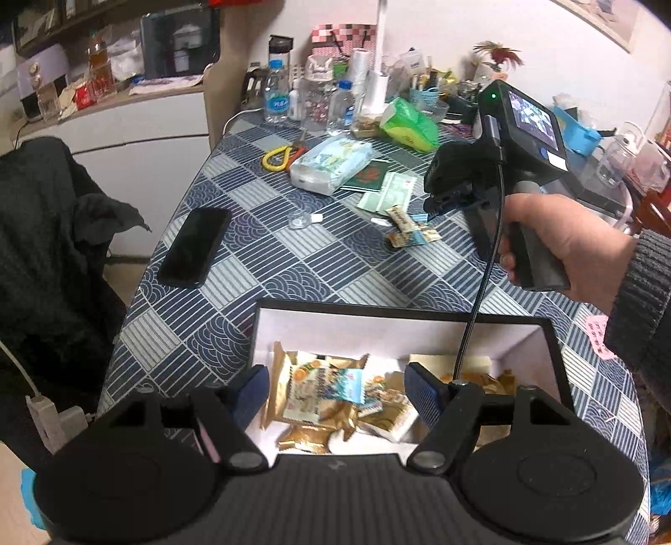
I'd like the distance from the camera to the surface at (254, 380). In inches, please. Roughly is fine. 5 in.
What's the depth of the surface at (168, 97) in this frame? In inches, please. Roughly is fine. 25 in.
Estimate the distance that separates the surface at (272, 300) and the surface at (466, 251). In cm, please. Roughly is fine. 37 cm.
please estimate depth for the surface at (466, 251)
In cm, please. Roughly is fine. 50 cm.
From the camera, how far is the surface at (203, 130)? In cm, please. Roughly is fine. 75 cm.
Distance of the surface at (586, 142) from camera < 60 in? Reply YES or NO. YES.
